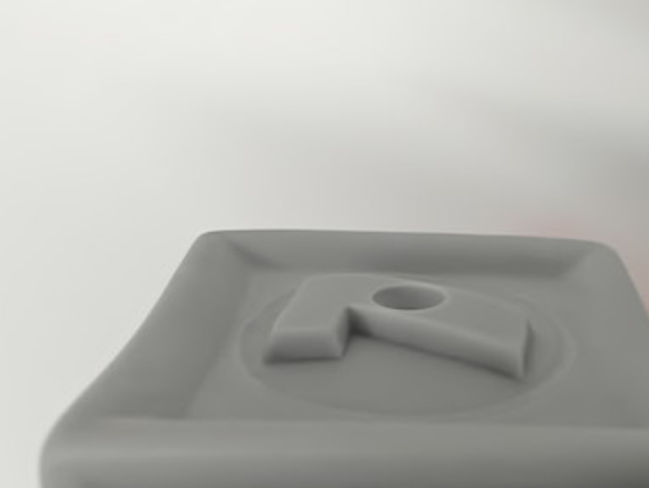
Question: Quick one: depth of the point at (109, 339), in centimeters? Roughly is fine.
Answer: 27 cm

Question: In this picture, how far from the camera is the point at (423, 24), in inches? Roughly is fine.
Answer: 9 in

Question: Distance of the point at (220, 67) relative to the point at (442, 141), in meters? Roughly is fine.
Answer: 0.06 m

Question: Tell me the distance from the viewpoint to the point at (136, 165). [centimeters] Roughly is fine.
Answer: 25 cm

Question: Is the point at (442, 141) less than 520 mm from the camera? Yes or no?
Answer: Yes

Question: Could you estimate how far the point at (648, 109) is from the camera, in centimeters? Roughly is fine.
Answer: 23 cm

